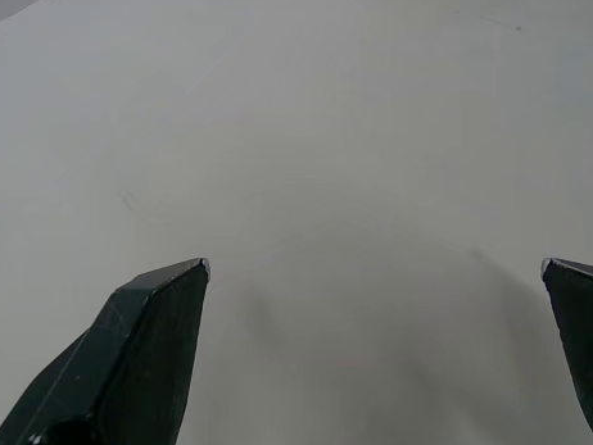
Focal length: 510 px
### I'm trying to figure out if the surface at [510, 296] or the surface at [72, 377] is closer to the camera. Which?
the surface at [72, 377]

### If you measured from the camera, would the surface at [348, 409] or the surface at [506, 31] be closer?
the surface at [348, 409]

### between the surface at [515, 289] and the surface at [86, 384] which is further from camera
the surface at [515, 289]

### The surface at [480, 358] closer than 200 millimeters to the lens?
yes

